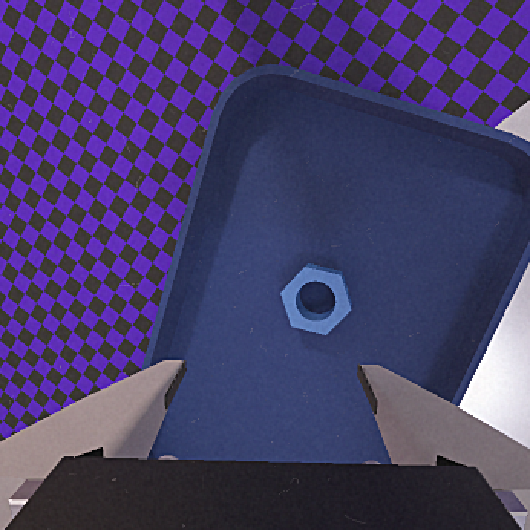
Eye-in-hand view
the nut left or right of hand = right
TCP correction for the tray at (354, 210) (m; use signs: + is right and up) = [0.050, 0.052]
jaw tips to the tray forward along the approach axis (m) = 0.120
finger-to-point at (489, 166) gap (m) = 0.182
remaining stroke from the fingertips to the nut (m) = 0.107
